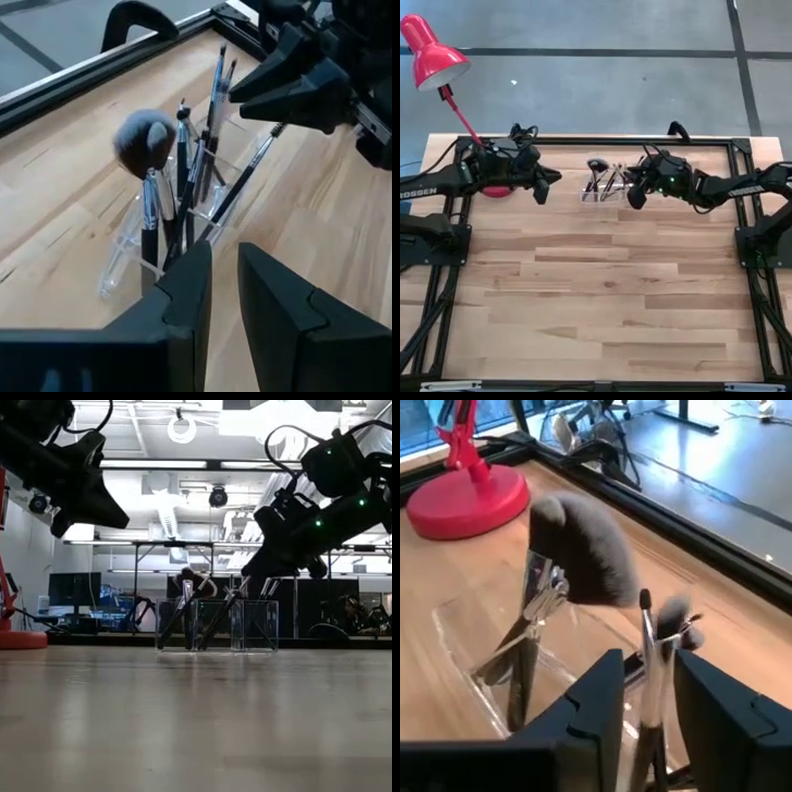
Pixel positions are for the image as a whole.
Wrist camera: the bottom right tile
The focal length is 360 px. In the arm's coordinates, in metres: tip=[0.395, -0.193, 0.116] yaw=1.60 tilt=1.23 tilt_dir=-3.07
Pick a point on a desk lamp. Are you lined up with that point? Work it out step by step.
Desk lamp: pixel (468, 506)
Going straight down, the gripper lands at: (660, 730)
Offset right in the picture ≈ -0.193 m
Offset up in the picture ≈ 0.312 m
Picture right, in the arm's axes = (cos(yaw), sin(yaw)) = (cos(1.60), sin(1.60)) = (-0.029, 1.000)
Picture up, in the arm's axes = (-sin(yaw), cos(yaw)) = (-1.000, -0.029)
Move = offset right × picture right + offset up × picture up = -0.193 × (-0.029, 1.000) + 0.312 × (-1.000, -0.029) = (-0.306, -0.202) m
New position = tip + move = (0.395, -0.193) + (-0.306, -0.202) = (0.089, -0.395) m
Length of the move = √((-0.306)² + (-0.202)²) = 0.367 m
Lined up (within 0.02 m)? 0.367 ≥ 0.02, so no
